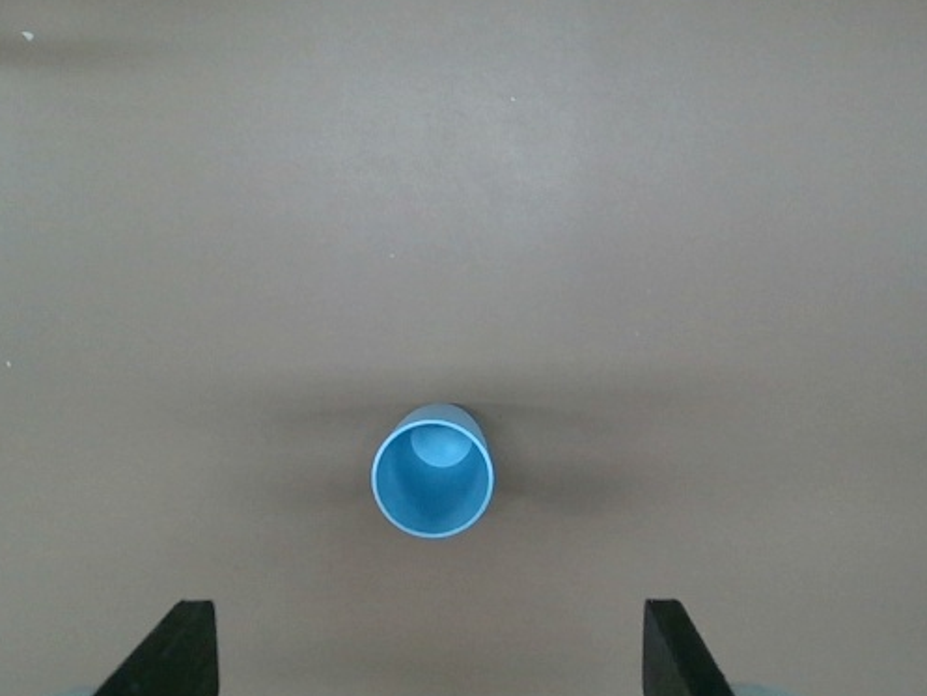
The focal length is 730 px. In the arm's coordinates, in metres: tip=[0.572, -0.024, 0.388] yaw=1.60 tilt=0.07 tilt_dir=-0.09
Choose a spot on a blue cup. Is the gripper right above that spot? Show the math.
Blue cup: at (431, 469)
Spot straight below the gripper: (468, 340)
Gap right in the picture ≈ -0.030 m
Gap up in the picture ≈ -0.099 m
Picture right, in the arm's axes = (cos(yaw), sin(yaw)) = (cos(1.60), sin(1.60)) = (-0.029, 1.000)
Picture up, in the arm's axes = (-sin(yaw), cos(yaw)) = (-1.000, -0.029)
Move = gap right × picture right + gap up × picture up = -0.030 × (-0.029, 1.000) + (-0.099) × (-1.000, -0.029) = (0.100, -0.027) m
Target = tip + move = (0.572, -0.024) + (0.100, -0.027) = (0.672, -0.051) m
Distance to move = √(0.100² + (-0.027)²) = 0.104 m
Lined up (within 0.02 m)? 0.104 ≥ 0.02, so no
